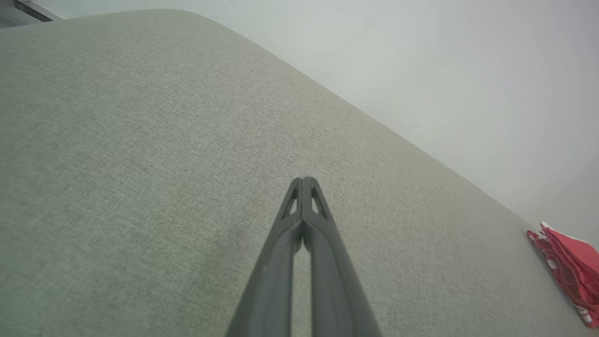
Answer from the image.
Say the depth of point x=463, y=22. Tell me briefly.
48.8 centimeters from the camera.

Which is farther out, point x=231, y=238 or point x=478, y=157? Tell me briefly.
Point x=478, y=157, by depth.

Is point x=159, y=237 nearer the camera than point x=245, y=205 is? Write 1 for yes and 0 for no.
1

